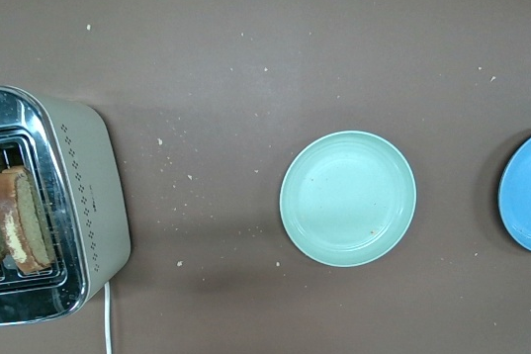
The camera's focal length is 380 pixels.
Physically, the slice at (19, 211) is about 100 millimeters in length.
